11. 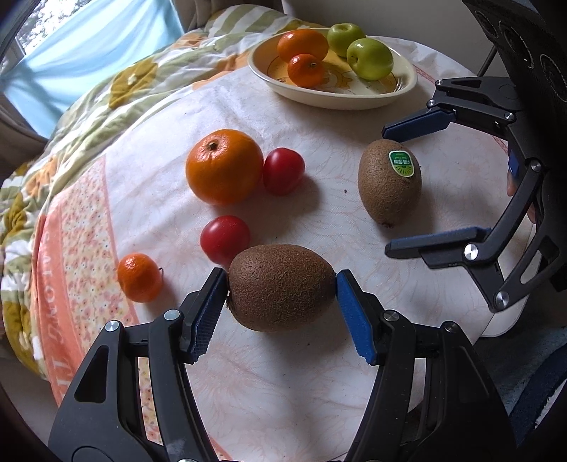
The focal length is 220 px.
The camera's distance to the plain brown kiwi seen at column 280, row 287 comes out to 3.9 in.
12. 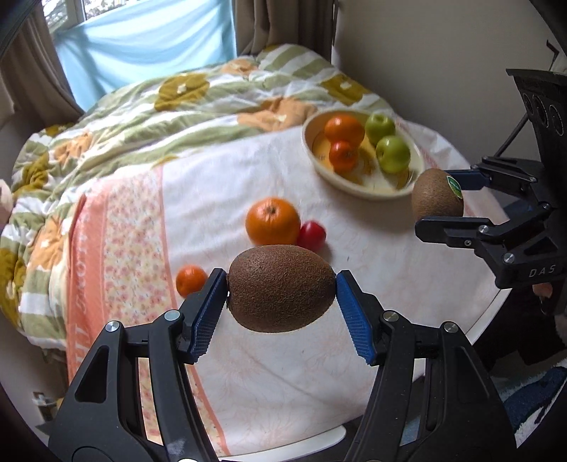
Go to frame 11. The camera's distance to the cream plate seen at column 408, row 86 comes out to 6.4 in.
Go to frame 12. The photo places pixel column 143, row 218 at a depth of 10.2 in.
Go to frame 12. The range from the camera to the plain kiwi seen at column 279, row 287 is 4.0 in.
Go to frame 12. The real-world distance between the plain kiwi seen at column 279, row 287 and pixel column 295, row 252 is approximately 0.9 in.
